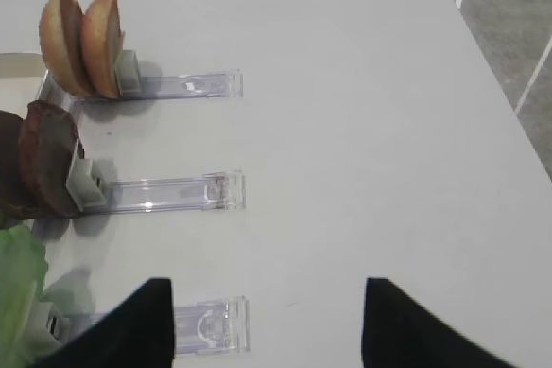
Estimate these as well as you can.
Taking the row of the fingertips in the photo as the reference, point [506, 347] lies below it.
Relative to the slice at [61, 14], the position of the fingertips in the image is lower.
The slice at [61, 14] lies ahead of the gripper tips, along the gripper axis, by 291mm.
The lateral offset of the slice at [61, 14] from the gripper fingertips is 159mm left.
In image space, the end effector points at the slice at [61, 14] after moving up.
